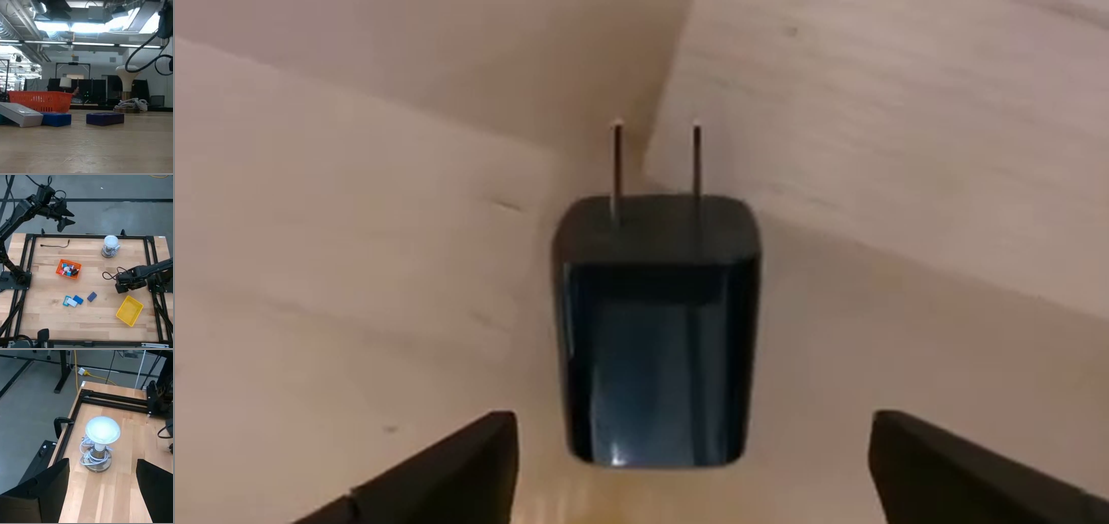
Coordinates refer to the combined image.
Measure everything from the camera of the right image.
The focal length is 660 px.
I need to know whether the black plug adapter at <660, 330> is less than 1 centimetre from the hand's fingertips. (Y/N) N
